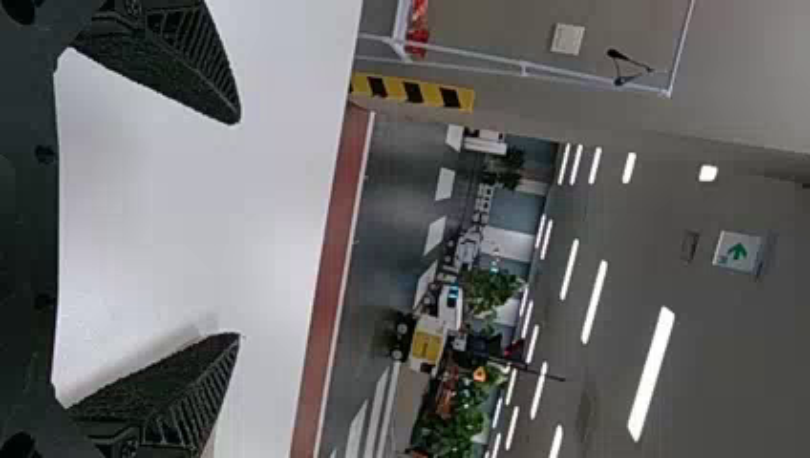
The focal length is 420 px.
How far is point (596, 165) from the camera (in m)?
7.805
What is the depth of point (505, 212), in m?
13.693
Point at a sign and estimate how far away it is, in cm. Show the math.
Location: (738, 250)
Opposite edges: (734, 270), (741, 232)
Apparent span = √((741 − 734)² + (270 − 232)²) = 39 px
Real span ≈ 23.9 cm
Distance = focal length × real span ÷ apparent span = 420 × 23.9 ÷ 39 = 257.4 cm
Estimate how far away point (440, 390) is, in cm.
1138.3
